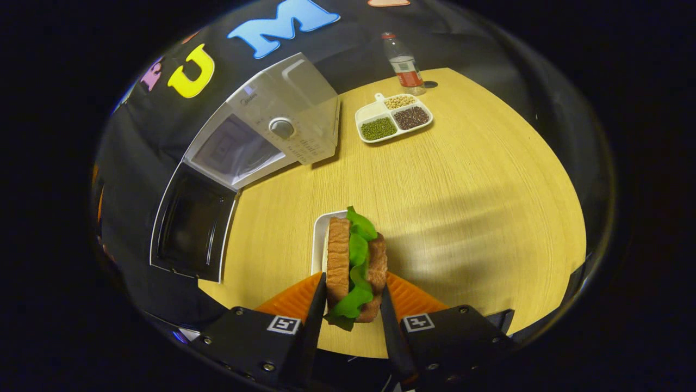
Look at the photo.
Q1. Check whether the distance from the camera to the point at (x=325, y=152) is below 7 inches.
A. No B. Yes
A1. A.

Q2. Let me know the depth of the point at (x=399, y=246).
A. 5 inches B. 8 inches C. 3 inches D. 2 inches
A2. B.

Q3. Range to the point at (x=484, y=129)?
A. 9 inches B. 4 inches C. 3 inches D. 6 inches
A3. A.

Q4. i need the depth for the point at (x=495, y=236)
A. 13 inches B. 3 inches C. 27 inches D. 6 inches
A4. D.

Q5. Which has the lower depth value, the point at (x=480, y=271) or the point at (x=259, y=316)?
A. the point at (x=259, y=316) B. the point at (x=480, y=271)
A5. A.

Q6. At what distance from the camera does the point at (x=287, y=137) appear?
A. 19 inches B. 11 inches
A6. B.

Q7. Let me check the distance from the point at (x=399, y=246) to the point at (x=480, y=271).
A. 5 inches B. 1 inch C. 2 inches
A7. A.

